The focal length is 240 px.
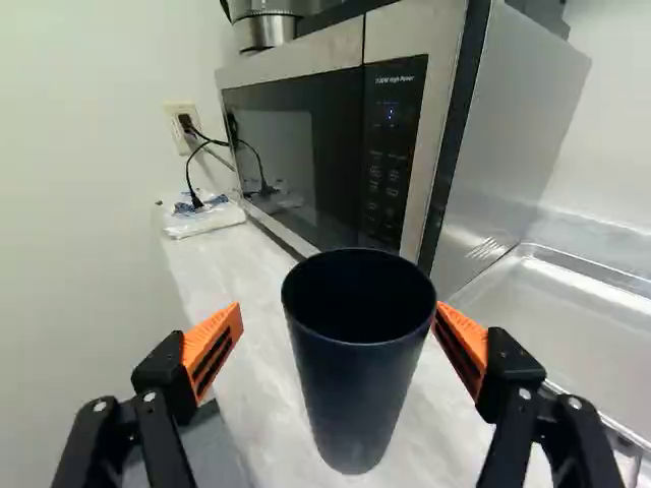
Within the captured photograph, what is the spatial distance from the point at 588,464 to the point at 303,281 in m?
0.148

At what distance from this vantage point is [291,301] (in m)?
0.148

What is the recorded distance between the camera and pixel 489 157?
231 mm

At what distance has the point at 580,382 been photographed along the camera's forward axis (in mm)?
249

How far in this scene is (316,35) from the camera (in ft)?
0.760

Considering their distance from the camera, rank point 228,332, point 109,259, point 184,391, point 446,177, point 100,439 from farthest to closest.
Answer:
1. point 109,259
2. point 446,177
3. point 228,332
4. point 184,391
5. point 100,439

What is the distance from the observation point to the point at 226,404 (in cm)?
25.3

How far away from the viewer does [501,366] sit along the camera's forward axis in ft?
0.350

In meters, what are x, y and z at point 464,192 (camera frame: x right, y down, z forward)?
(0.122, -0.060, 0.229)

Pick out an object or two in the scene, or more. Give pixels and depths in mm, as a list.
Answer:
- microwave [305,153]: 319 mm
- shallow metal tray [570,326]: 317 mm
- pale marbled countertop [254,351]: 305 mm

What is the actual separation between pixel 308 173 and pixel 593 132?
48.4 centimetres

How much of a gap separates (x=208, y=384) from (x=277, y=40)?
509 millimetres

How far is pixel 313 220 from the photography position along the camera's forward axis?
0.362 meters

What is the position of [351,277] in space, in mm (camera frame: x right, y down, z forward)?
(12, 16, 188)

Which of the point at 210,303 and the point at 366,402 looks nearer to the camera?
the point at 366,402

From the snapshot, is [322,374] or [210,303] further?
[210,303]

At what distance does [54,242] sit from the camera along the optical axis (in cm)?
54.9

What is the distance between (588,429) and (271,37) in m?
0.565
